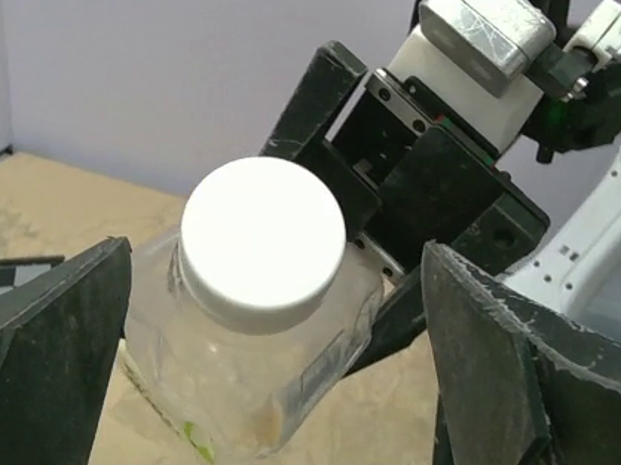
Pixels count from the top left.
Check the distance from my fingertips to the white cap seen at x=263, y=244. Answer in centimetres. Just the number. 1.7
